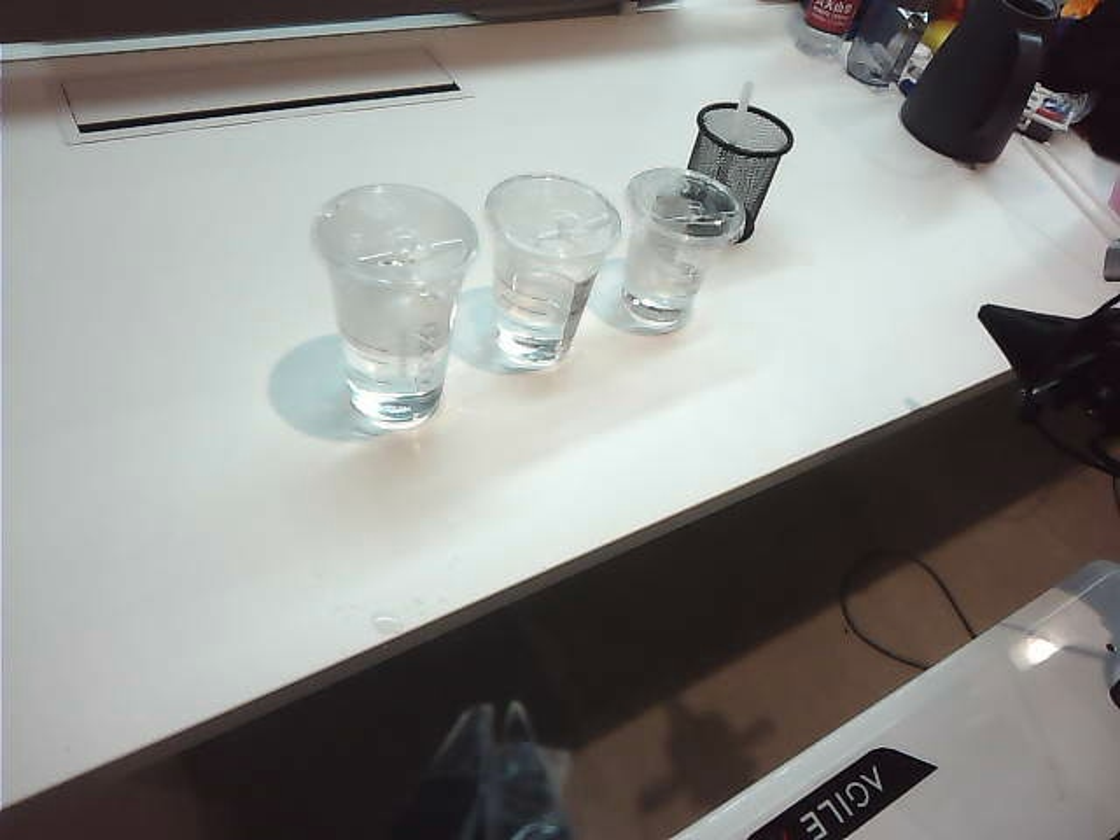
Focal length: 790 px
In a list sorted by increasing x-coordinate, would an object exactly at the image centre come before or after the dark jug?
before
Would lifting the dark jug straight up in the picture leave it on the left side of the image?
no
